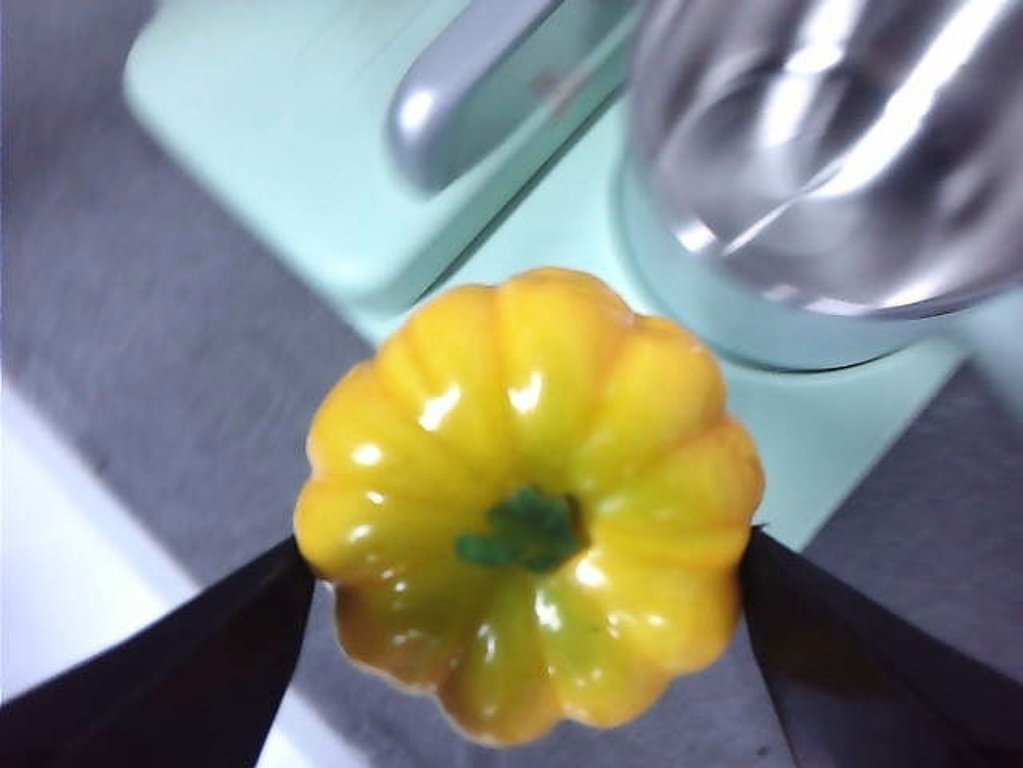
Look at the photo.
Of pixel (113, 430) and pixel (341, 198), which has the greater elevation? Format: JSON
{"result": "pixel (341, 198)"}
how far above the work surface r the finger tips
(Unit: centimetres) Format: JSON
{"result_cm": 22.7}
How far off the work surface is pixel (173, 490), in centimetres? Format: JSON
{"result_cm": 0.0}
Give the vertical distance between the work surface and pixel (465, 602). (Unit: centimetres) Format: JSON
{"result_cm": 24.3}
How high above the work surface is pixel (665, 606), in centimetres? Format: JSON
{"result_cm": 24.2}
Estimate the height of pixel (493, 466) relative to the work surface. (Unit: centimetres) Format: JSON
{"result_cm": 24.7}
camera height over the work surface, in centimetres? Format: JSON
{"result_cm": 35.3}
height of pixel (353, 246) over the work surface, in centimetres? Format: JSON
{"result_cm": 8.8}
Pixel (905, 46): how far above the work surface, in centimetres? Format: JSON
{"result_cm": 9.7}
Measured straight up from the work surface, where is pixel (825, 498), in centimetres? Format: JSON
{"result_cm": 5.5}
